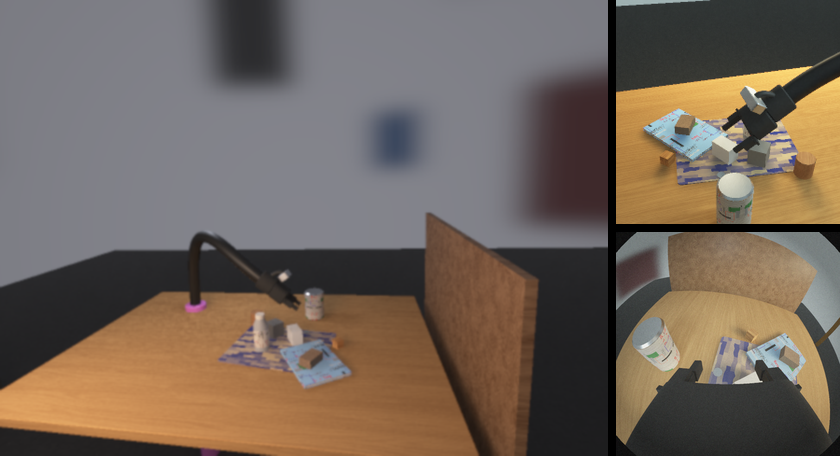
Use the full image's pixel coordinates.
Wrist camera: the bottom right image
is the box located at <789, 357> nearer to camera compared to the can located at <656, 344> no
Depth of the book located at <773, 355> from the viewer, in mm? 238
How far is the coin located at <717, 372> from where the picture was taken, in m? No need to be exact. 0.20
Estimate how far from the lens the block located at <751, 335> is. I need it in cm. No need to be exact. 25
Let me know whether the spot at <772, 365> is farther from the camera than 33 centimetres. no
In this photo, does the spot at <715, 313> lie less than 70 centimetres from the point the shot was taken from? yes
